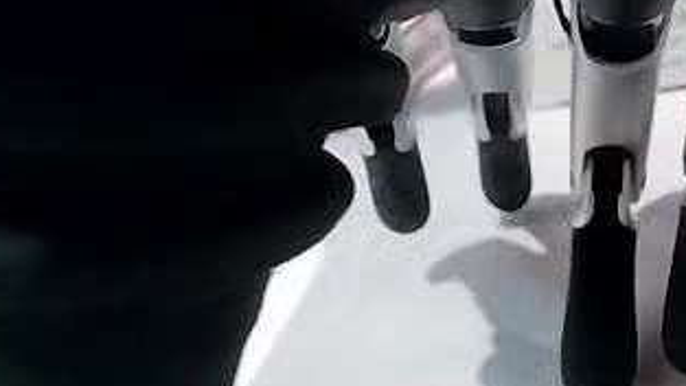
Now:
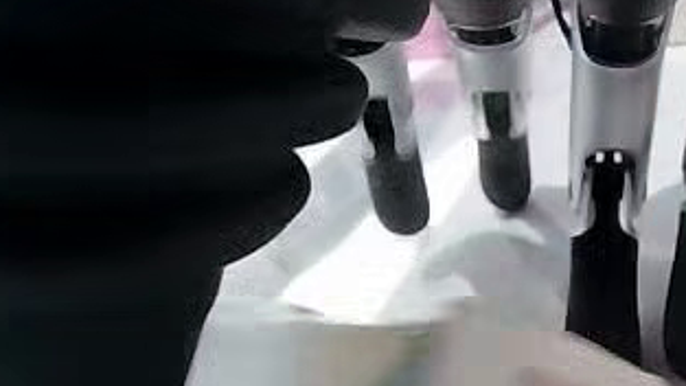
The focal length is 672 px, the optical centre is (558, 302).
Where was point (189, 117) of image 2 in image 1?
on the gripper
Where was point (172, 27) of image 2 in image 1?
on the gripper
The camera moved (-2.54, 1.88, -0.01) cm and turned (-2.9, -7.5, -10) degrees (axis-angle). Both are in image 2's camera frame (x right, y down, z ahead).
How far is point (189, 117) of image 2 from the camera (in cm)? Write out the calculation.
Same point in image 1: it moves with the camera, so can't triangulate
Estimated depth ≈ 5.1 cm
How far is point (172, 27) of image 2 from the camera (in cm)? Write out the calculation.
Same point in image 1: it moves with the camera, so can't triangulate
Estimated depth ≈ 4.8 cm
